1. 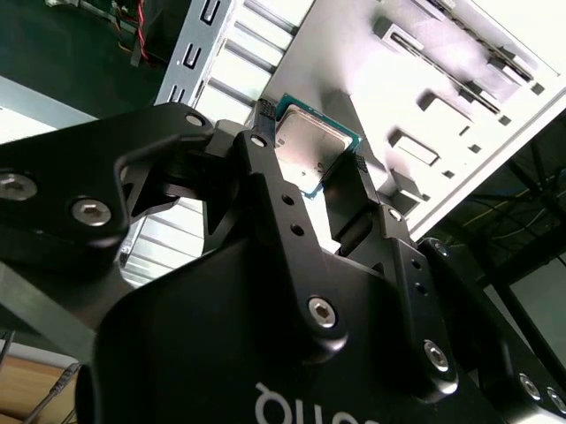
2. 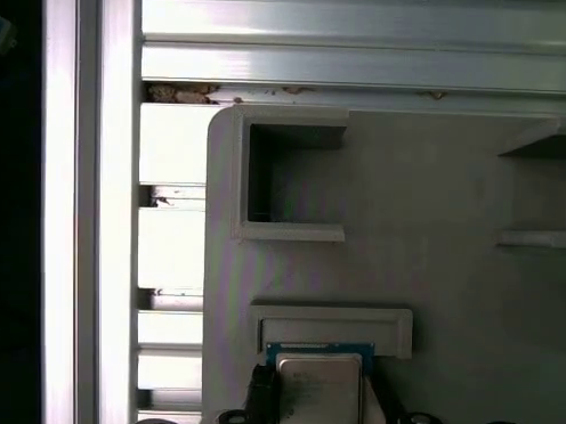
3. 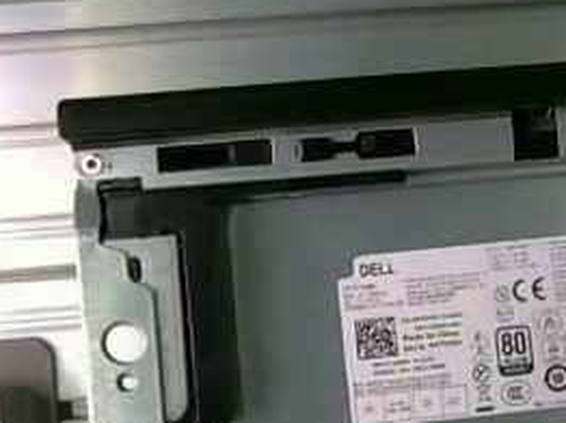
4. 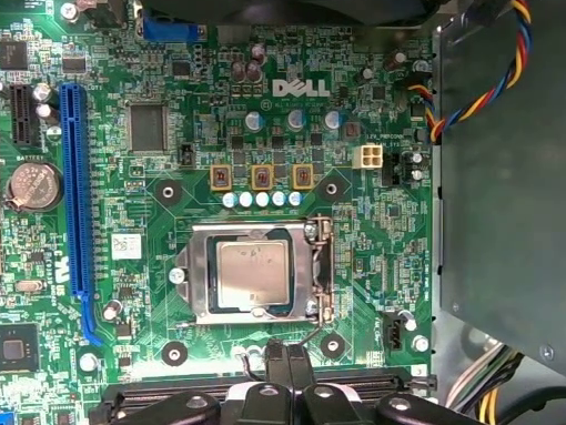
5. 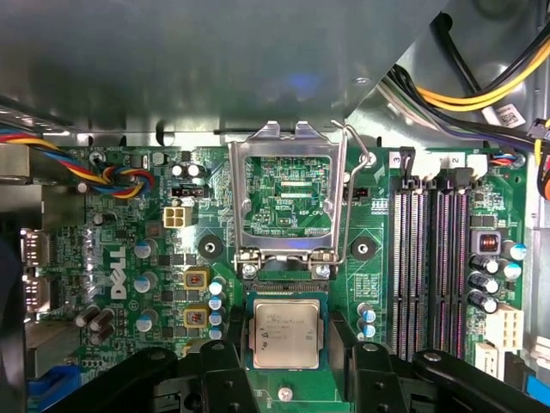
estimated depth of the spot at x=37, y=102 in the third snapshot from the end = 0.376 metres.
